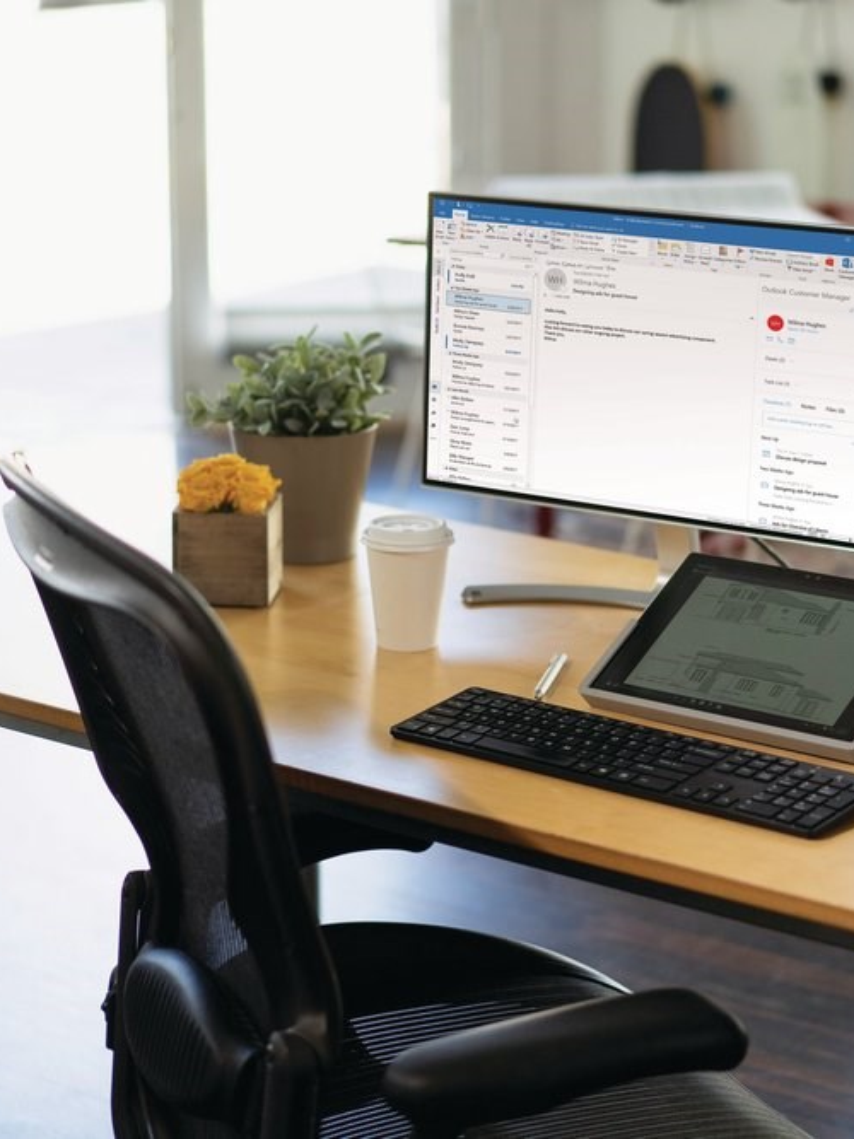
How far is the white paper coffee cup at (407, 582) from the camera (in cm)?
210.9
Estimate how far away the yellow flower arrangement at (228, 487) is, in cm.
222.7
